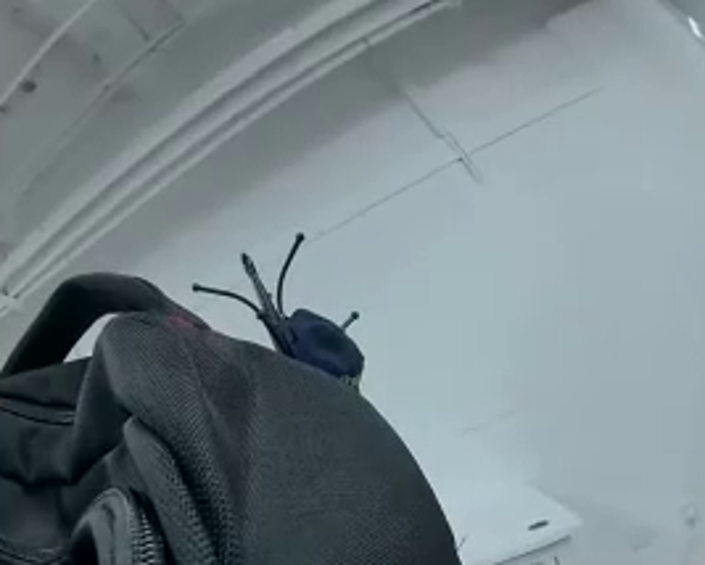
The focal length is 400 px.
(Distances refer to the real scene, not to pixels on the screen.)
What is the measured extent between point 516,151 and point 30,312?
2.987 metres

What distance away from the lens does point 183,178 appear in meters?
2.258

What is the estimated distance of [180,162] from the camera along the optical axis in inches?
72.70

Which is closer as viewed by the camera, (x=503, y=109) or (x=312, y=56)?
(x=312, y=56)

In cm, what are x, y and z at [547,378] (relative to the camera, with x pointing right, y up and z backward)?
(80.9, -34.4, -168.1)

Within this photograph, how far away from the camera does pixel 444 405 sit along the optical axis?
67.26 inches

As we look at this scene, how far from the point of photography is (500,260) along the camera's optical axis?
184.5 centimetres

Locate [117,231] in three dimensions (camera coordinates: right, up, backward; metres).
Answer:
(-1.404, 0.395, -2.252)

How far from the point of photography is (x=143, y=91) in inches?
91.18

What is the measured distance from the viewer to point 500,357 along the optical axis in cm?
173.3

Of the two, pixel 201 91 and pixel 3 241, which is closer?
pixel 201 91

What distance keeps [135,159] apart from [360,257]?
1107 mm

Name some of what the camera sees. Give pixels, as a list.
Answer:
- backpack (125, 502)

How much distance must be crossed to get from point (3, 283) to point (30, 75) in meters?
1.261

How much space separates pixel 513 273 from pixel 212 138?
1434mm

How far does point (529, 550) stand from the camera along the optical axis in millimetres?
1001

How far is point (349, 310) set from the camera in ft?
6.180

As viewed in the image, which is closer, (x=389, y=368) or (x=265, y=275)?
(x=389, y=368)
